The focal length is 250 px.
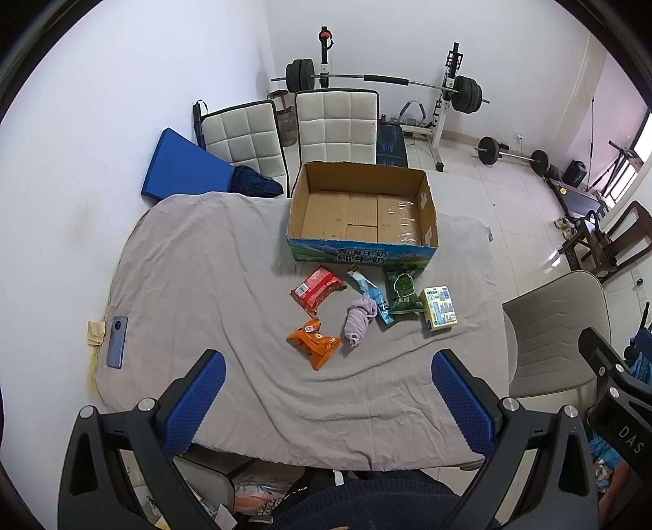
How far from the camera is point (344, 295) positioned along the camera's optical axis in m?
0.574

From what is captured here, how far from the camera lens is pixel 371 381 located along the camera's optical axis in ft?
1.582

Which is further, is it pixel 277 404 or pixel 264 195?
pixel 264 195

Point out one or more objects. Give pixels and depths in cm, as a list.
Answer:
- sock (359, 320): 50.4 cm
- box (363, 212): 67.5 cm

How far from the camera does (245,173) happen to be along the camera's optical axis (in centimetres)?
109.8

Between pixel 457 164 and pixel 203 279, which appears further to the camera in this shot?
pixel 457 164

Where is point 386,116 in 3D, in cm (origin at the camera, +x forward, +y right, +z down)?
(192.8, 53.8, -148.3)

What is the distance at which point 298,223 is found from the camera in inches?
24.33

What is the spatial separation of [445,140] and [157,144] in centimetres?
246.7

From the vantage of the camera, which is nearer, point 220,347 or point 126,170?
point 220,347

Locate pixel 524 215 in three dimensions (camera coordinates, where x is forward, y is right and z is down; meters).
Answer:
(1.611, 1.681, -0.528)

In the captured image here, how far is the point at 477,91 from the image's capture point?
1208mm

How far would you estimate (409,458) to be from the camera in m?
0.395

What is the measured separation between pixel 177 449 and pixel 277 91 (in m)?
2.336

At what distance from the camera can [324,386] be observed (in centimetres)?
48.2

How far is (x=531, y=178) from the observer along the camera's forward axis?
1865 millimetres

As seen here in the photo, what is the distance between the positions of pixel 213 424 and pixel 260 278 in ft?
1.203

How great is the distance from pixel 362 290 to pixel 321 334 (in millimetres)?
137
